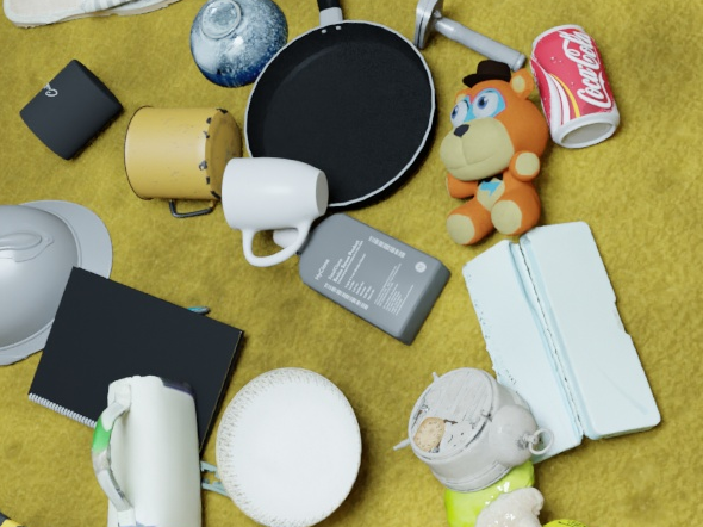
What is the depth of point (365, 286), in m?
1.049
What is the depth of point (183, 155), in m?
1.110
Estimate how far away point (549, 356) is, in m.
0.946
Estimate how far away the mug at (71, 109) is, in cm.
125.5
